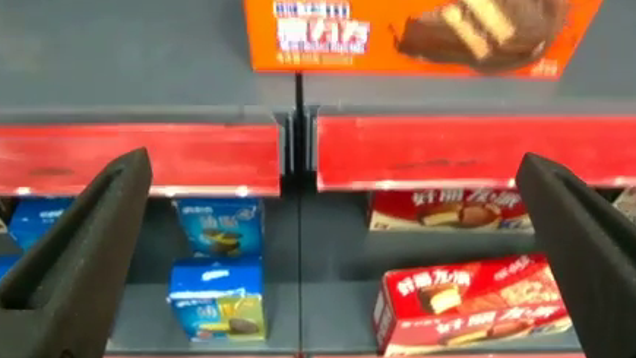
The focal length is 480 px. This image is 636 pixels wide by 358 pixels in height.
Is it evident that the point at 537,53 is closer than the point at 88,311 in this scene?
No

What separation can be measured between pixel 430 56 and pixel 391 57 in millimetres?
23

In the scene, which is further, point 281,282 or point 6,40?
point 281,282

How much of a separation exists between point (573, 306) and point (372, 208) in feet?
1.859

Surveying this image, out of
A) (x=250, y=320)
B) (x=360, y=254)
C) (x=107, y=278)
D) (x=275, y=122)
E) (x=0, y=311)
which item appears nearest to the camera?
(x=0, y=311)

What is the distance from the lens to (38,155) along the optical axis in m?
0.263

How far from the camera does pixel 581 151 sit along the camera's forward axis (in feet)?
0.923

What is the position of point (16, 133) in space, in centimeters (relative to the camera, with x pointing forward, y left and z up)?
(25.5, 16.6, 2.5)

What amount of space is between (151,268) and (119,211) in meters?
0.586

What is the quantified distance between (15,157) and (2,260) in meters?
0.322

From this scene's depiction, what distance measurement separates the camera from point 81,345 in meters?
0.083

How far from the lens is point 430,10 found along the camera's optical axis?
10.08 inches

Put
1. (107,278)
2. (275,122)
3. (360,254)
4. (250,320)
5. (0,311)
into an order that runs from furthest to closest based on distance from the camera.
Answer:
1. (360,254)
2. (250,320)
3. (275,122)
4. (107,278)
5. (0,311)

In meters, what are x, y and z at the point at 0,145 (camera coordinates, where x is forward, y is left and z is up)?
(0.257, 0.176, 0.019)

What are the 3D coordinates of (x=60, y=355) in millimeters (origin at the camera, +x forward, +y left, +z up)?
(75, 41, -29)

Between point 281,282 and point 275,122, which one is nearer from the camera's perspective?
point 275,122

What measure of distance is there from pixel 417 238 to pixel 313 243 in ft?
0.492

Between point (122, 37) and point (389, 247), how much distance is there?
481 mm

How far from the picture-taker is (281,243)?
684 mm

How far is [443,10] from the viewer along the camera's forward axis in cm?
25.6

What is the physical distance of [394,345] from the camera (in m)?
0.560

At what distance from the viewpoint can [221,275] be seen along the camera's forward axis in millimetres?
514

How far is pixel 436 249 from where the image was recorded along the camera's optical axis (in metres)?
0.680
